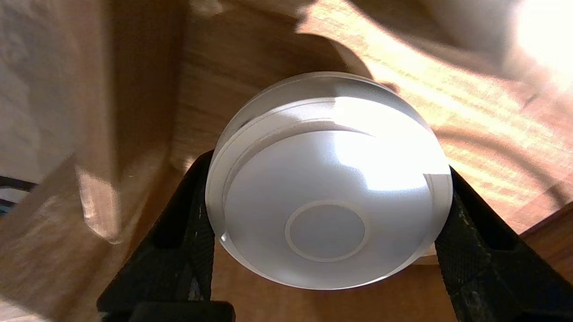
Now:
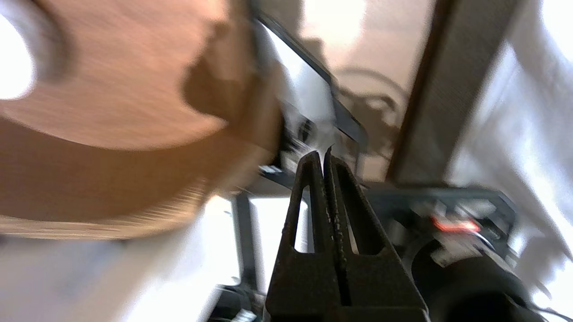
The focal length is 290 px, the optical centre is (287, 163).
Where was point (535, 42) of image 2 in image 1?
out of view
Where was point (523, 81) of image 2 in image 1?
out of view
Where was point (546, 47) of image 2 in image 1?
out of view
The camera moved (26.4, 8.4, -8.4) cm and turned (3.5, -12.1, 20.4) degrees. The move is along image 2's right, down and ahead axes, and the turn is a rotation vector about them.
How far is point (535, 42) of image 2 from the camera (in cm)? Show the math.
Match in image 1: out of view, so can't triangulate
Depth by eye ≈ 33.7 cm
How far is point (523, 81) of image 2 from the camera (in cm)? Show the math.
Match in image 1: out of view, so can't triangulate
Depth by eye ≈ 35.0 cm
